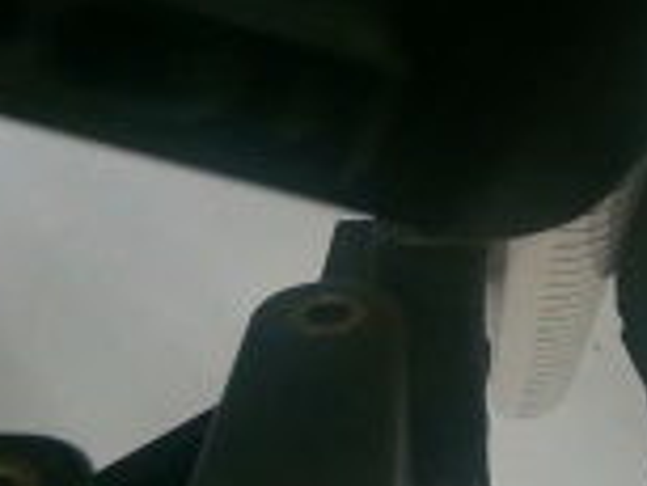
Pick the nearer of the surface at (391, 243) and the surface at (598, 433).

surface at (391, 243)

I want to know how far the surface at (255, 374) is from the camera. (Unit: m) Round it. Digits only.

0.08

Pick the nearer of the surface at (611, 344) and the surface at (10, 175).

surface at (611, 344)

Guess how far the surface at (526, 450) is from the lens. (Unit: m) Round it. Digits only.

0.20

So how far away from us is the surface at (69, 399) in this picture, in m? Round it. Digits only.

0.22

